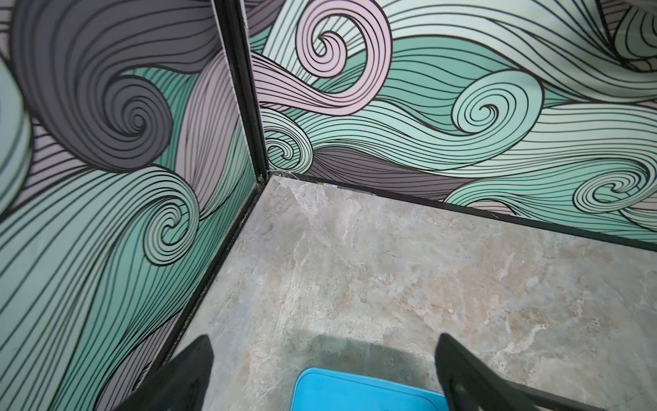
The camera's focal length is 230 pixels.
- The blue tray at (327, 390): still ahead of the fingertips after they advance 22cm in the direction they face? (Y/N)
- N
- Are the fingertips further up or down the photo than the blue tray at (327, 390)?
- up
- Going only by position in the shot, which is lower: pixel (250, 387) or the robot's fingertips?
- pixel (250, 387)
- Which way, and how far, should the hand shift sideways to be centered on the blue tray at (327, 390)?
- 0.7cm right
